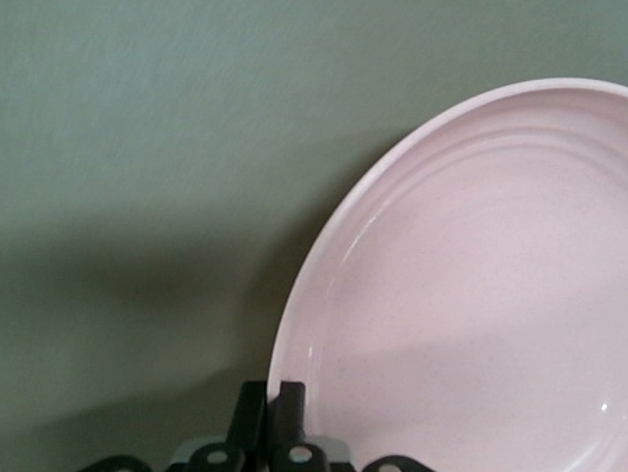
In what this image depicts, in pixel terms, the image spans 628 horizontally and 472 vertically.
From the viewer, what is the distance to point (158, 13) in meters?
0.161

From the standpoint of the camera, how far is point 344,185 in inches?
7.25

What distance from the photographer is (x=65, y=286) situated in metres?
0.164

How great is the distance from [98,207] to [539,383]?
0.530 ft

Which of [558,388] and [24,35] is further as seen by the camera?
[558,388]

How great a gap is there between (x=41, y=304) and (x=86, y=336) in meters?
0.017

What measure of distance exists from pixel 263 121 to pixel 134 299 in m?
0.070

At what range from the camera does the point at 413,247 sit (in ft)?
0.574

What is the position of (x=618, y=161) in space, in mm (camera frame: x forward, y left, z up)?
(176, -99, 24)

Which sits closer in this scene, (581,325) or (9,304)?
(9,304)

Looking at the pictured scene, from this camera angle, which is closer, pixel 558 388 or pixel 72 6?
pixel 72 6

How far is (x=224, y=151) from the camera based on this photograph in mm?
172

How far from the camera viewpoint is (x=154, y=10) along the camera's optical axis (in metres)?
0.161

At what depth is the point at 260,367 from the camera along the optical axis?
184 mm

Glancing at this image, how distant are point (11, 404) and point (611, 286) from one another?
20.2cm

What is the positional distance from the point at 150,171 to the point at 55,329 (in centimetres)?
5.6

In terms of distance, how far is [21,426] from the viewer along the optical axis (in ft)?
0.545

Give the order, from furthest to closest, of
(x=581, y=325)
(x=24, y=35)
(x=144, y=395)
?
(x=581, y=325), (x=144, y=395), (x=24, y=35)

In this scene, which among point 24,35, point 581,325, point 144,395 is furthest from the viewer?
point 581,325

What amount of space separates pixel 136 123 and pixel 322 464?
0.110m

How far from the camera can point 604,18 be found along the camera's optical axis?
20.4 cm

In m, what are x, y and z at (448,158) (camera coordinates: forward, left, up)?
(0.167, -0.041, 0.024)

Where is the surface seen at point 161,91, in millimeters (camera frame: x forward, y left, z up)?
(165, 47, 45)
